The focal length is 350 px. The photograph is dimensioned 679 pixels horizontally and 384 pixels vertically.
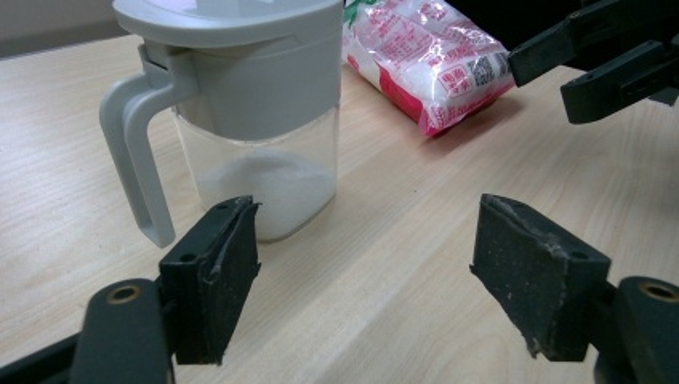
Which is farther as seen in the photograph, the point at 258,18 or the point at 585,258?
the point at 258,18

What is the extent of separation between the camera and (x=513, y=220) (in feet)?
0.269

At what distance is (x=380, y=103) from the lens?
13.14 inches

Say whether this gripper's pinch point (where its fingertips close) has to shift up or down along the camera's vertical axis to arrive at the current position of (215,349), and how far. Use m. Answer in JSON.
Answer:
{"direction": "down", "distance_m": 0.024}

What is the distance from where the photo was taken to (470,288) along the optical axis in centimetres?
17.7

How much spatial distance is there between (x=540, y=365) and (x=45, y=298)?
229mm

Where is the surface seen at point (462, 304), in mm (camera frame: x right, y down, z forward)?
(60, 55, 170)

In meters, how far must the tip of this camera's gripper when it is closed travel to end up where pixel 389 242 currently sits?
0.090

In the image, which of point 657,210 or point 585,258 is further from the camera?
point 657,210

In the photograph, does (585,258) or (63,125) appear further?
(63,125)

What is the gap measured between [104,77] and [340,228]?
319 millimetres

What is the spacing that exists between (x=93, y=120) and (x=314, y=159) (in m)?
0.228

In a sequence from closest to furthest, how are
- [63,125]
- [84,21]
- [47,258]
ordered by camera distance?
[47,258], [63,125], [84,21]

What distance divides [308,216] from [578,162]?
21.8 centimetres

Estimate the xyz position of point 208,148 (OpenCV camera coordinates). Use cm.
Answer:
(-6.0, -2.0, 15.9)

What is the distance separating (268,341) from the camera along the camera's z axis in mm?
152

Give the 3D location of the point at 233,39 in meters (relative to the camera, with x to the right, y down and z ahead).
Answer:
(-0.036, -0.052, 0.118)

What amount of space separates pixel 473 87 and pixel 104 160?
11.25 inches

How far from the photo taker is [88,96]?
1.059 ft

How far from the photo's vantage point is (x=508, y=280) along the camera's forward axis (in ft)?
0.270

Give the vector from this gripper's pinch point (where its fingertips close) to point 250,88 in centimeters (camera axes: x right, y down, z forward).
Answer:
(-4.4, -4.8, 2.1)

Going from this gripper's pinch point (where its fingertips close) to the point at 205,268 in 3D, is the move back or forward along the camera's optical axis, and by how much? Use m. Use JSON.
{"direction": "back", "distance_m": 0.045}

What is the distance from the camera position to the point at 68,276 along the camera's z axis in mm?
174

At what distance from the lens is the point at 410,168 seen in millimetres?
254

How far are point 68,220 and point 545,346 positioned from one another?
24.2cm

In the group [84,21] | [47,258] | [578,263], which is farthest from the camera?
[84,21]

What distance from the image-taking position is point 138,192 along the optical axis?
0.149 meters
